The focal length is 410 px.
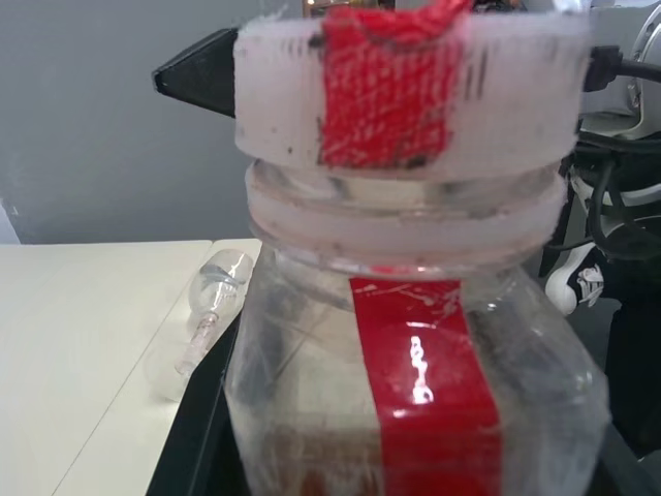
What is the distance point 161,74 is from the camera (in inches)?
4.30

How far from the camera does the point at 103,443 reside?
0.319 meters

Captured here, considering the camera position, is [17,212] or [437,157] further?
[17,212]

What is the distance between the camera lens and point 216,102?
12.1 cm

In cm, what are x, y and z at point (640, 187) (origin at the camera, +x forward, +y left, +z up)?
(23.9, -18.4, 3.7)

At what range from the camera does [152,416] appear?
339mm

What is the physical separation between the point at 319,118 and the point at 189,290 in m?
0.472

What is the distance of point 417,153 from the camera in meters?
0.063

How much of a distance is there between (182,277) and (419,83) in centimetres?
51.7

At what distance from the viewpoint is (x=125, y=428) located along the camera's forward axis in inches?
13.01

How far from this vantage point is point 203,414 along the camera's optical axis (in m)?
0.064

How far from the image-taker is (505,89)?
2.46 inches

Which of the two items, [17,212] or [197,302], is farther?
[17,212]

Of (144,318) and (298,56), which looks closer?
(298,56)

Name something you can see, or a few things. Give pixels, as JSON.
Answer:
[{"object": "red strip", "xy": [425, 382]}, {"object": "wine glass", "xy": [221, 284]}]

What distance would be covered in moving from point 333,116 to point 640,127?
226mm

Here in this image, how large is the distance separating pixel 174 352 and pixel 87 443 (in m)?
0.108

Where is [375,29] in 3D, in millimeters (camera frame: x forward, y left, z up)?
(57, -6, 31)
